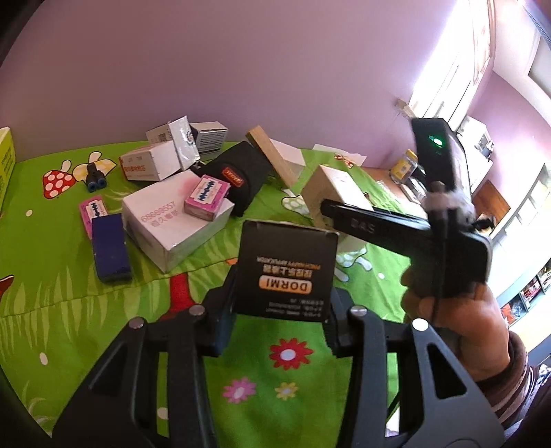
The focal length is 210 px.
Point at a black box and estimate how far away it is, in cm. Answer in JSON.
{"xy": [288, 271], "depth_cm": 8.6}
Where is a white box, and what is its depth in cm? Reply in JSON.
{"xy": [172, 224], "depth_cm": 15.6}
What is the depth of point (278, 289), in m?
0.085
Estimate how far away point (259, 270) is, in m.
0.086
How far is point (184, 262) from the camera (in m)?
0.171
